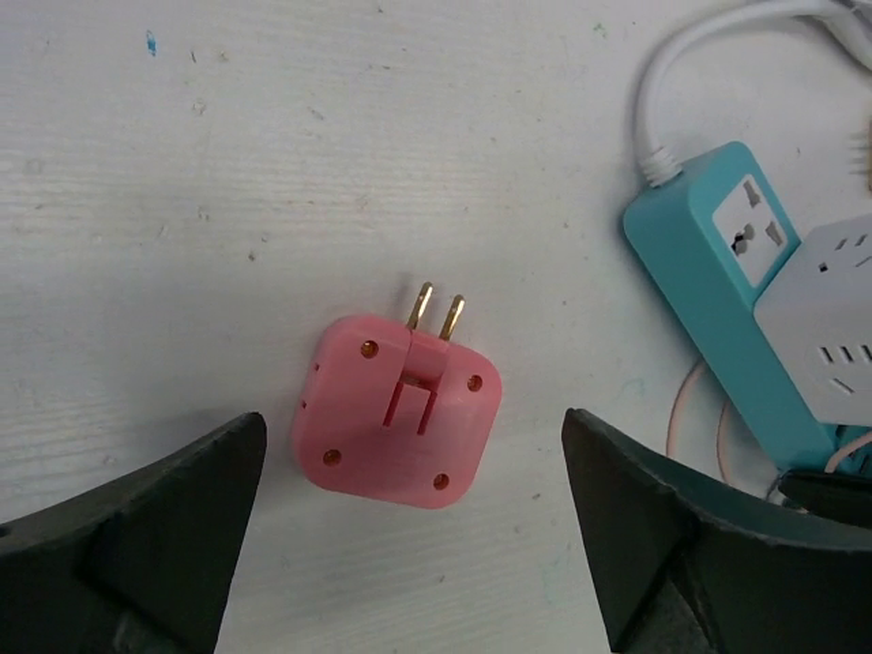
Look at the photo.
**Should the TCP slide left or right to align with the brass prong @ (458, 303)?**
right

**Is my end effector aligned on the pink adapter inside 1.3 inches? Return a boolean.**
true

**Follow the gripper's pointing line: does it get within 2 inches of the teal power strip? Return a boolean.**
false

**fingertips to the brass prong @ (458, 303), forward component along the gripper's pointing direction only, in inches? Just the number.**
2.0

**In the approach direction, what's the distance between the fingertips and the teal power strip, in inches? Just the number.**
2.8

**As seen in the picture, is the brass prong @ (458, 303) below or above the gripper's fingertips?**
above

